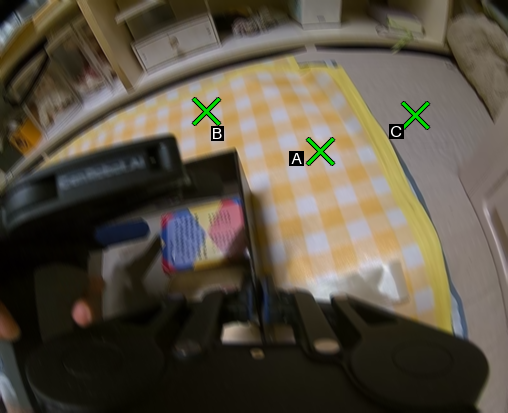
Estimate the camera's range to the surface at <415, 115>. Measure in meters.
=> 0.268
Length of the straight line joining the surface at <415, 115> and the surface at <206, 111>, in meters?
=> 0.299
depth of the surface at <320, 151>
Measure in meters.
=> 0.237
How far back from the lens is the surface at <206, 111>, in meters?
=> 0.289
